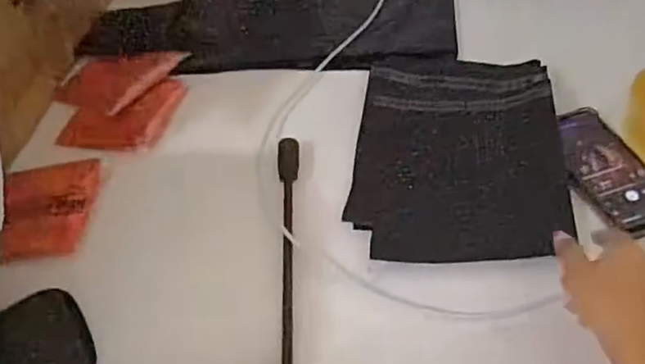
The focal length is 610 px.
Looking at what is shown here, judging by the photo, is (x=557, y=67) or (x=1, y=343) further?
(x=557, y=67)

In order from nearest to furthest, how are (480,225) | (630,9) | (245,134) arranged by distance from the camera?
(480,225)
(245,134)
(630,9)

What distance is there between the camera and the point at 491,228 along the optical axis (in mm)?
583

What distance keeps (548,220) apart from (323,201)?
0.22 meters

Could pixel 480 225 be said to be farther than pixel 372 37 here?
No

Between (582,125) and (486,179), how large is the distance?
0.13 m

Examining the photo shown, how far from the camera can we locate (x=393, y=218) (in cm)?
59.7

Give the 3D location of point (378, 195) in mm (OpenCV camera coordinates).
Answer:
(56, 14, 617)

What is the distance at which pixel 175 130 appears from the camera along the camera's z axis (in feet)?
2.38

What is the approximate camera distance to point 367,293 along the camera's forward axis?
0.56 metres

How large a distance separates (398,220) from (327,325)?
0.12m

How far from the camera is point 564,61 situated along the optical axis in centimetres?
75.3

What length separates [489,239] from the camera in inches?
22.60

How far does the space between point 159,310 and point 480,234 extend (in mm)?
351

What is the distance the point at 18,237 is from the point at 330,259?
0.996 ft

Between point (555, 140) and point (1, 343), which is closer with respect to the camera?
point (1, 343)

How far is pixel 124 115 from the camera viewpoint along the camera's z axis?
0.75 meters

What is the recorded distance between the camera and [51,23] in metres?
0.77

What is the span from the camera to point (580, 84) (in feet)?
2.37

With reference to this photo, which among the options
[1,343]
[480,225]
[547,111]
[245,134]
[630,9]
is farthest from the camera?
[630,9]

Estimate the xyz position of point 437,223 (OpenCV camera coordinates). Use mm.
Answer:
(111, 40, 592)

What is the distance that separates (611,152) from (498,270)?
0.20m

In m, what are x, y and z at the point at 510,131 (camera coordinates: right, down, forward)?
(0.198, -0.053, 0.649)
